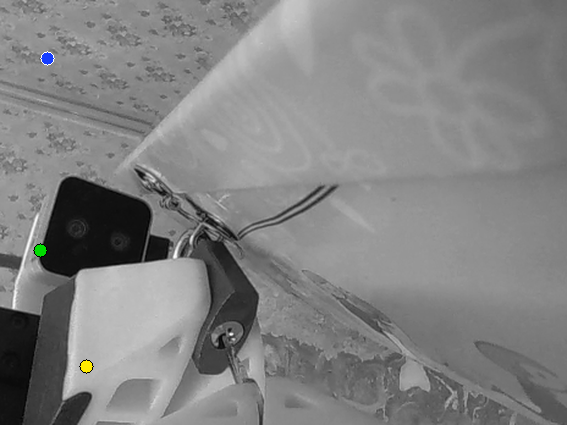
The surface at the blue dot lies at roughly 723 millimeters from the camera.
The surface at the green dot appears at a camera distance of 173 millimeters.
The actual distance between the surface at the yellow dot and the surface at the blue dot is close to 751 millimeters.
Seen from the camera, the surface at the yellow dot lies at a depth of 104 millimeters.
